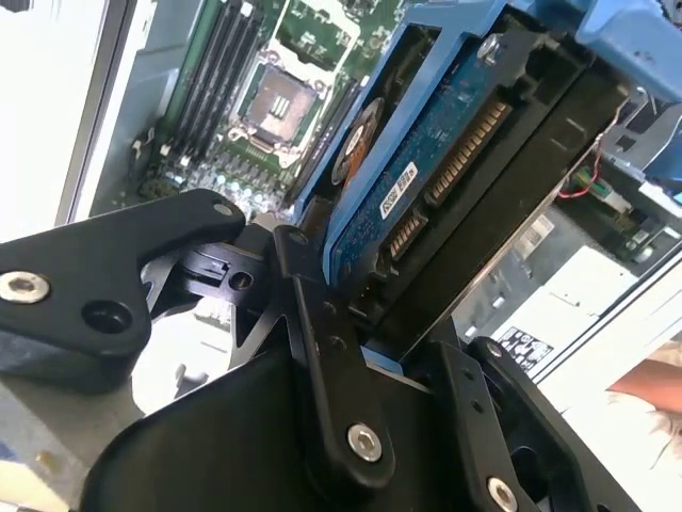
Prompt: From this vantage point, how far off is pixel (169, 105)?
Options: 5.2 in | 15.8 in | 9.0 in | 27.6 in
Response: 15.8 in

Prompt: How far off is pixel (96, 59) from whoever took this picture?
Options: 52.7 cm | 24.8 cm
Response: 24.8 cm

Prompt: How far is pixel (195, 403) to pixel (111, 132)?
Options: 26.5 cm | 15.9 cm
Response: 26.5 cm

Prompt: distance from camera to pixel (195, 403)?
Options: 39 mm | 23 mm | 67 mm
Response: 67 mm

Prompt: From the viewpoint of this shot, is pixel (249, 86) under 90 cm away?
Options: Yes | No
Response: Yes

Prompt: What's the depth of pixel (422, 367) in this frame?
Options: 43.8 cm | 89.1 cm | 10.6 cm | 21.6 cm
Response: 10.6 cm

